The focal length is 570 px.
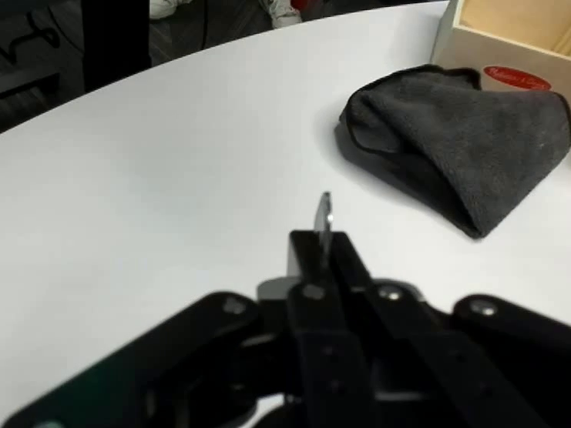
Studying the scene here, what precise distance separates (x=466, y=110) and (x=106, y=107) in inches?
10.56

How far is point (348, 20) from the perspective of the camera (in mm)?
579

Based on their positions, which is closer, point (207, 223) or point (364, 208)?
point (207, 223)

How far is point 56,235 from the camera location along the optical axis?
340mm

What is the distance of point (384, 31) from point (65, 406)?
0.552 metres

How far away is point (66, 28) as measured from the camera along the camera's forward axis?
1689 mm

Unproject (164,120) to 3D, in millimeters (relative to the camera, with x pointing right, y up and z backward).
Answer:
(-94, 72, -428)

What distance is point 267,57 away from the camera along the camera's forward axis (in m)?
0.509

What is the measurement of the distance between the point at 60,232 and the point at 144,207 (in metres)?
0.057

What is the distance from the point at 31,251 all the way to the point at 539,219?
356 mm

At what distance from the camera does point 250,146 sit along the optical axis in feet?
1.404

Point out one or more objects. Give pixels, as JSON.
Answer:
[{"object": "thin metal utensil", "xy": [324, 211]}]

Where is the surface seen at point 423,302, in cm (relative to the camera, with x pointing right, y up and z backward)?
(3.0, -2.0, -13.3)

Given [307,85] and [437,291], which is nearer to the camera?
[437,291]

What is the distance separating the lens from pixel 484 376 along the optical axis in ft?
0.321

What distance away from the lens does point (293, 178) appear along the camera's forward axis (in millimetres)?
415

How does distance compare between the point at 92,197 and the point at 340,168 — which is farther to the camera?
the point at 340,168

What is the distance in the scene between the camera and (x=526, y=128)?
0.433m
